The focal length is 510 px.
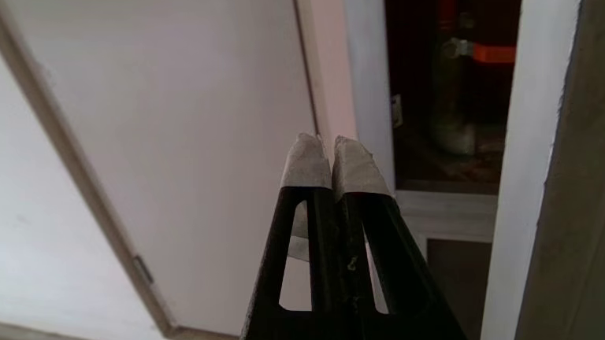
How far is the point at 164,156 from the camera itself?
0.977m

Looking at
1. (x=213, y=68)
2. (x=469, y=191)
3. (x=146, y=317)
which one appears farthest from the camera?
(x=146, y=317)

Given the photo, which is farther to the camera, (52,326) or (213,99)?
(52,326)

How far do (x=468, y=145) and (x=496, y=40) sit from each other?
12.6 centimetres

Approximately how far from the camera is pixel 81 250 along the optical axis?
1226 mm

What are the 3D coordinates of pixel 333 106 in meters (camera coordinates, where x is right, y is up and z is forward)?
(0.046, 0.095, 0.764)

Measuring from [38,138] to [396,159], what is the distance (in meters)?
0.740

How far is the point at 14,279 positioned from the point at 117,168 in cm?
67.3

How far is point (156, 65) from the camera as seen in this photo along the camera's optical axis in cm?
83.9

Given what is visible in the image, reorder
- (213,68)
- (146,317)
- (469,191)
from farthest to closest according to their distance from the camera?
1. (146,317)
2. (213,68)
3. (469,191)

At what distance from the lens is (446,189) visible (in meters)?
0.579

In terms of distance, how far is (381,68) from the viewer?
19.17 inches

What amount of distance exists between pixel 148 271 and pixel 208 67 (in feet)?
2.170

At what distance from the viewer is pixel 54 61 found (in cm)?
88.9

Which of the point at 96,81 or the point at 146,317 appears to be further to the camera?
the point at 146,317

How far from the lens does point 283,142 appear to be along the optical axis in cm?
87.2

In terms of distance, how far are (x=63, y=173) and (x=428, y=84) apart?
0.789 meters

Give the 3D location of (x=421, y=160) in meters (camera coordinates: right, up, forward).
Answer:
(0.142, 0.011, 0.621)

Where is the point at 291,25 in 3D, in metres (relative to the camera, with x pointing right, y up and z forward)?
(-0.017, 0.206, 0.730)

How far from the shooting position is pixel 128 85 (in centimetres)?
88.1

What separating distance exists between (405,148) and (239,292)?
729 millimetres

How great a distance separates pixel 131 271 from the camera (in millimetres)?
1254

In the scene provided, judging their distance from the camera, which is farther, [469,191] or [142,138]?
[142,138]
